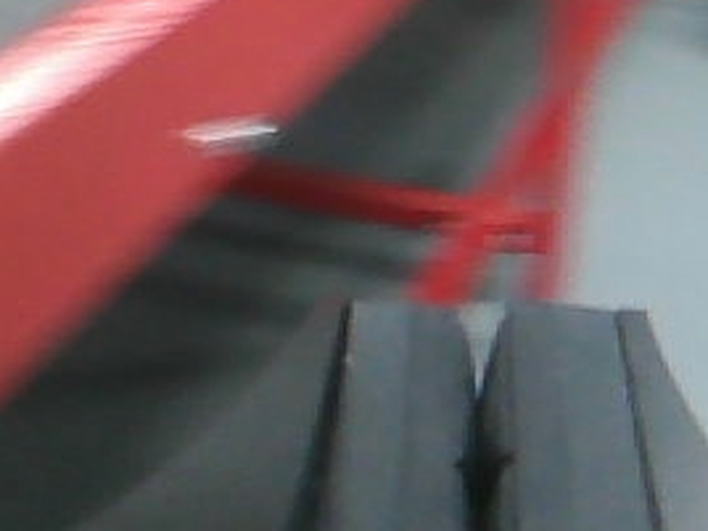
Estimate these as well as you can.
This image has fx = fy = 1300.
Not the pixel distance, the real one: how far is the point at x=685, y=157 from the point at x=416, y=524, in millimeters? Approximately 1948 mm.
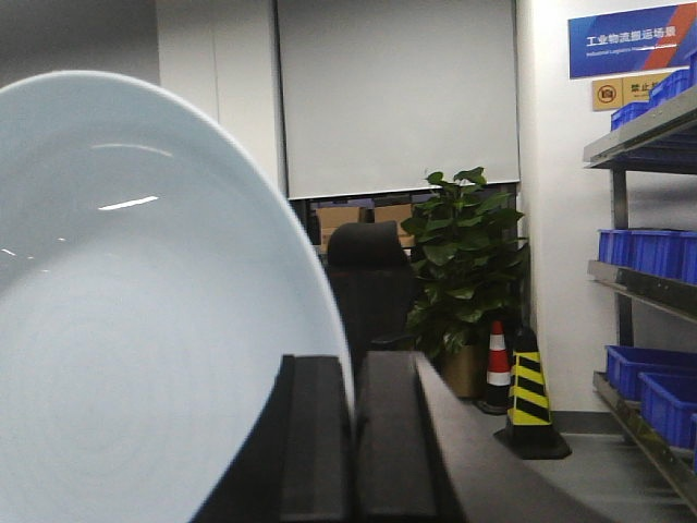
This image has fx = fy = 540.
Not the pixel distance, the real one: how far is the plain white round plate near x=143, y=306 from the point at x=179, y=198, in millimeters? Approximately 36 mm.
